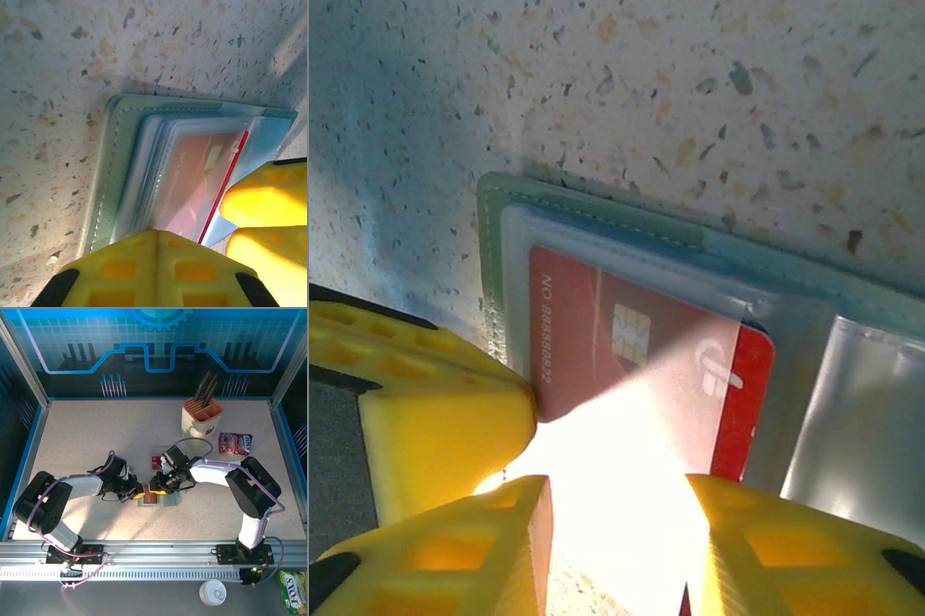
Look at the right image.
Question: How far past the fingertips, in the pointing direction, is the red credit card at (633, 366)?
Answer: 1.4 centimeters.

